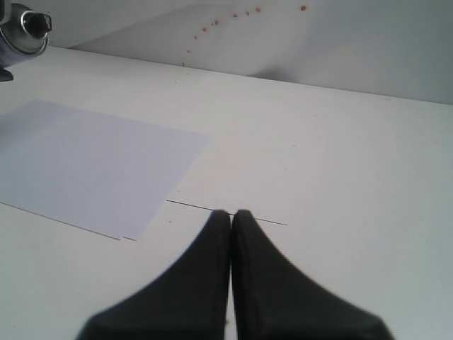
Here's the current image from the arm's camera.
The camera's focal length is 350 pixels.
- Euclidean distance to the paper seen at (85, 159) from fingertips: 14.7 inches
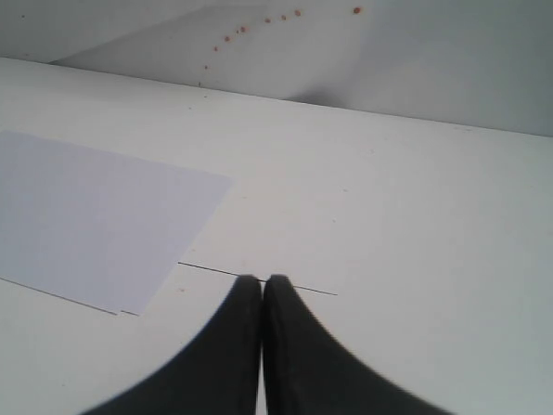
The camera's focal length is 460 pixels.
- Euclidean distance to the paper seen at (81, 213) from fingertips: 14.3 inches
